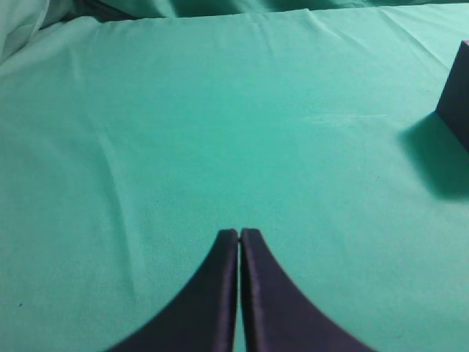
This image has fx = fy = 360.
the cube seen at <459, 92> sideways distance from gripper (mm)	right by 213
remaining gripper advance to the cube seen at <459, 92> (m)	0.25
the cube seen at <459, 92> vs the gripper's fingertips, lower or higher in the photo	higher
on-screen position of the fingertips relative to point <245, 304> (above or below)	above
